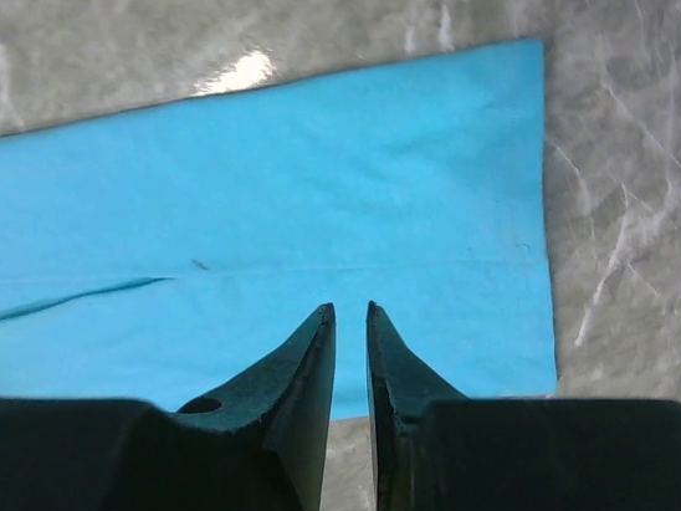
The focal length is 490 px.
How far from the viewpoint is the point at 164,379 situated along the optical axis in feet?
1.055

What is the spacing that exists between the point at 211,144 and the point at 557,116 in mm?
168

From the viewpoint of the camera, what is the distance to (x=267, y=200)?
259 mm

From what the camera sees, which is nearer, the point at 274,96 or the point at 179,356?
the point at 274,96

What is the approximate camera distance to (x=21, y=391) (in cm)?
34.2

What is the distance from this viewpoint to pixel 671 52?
20.3 cm

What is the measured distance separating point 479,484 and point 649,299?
0.277 meters

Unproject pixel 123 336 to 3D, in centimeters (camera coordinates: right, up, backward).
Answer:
(-13.4, -5.0, -30.8)

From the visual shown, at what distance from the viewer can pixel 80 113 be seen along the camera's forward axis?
251 mm

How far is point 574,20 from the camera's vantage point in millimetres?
203

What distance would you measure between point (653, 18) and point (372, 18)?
0.119 metres

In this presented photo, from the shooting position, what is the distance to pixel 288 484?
72 mm

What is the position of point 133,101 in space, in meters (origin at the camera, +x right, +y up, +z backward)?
(-0.102, 0.076, -0.245)

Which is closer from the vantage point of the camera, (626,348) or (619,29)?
(619,29)

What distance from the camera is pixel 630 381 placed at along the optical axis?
0.922 ft

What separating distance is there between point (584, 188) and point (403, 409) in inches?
8.04

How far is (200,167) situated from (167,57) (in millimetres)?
53

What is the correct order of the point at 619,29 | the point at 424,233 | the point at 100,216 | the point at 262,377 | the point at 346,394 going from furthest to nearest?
the point at 346,394, the point at 100,216, the point at 424,233, the point at 619,29, the point at 262,377

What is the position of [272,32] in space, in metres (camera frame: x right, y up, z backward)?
(-0.030, 0.101, -0.222)

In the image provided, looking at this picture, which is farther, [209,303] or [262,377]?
[209,303]

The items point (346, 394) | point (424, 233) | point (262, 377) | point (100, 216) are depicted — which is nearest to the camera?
point (262, 377)

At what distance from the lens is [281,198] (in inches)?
10.14

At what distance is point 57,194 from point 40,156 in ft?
0.070
